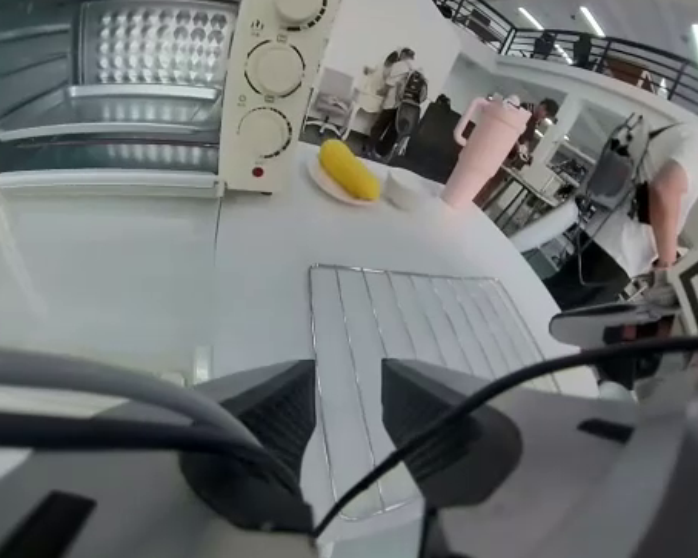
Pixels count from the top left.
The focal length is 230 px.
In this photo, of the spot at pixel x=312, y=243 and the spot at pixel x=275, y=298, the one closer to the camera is the spot at pixel x=275, y=298.
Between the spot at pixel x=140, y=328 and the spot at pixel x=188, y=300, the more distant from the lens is the spot at pixel x=188, y=300.
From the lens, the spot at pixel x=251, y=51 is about 12.7 centimeters away.
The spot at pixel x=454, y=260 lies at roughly 34.0 centimeters from the camera.
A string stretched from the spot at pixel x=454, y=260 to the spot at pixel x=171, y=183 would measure 38.8 centimeters.
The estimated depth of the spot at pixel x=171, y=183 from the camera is 19.6 centimeters.
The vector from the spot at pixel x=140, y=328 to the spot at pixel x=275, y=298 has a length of 10.9 centimeters.
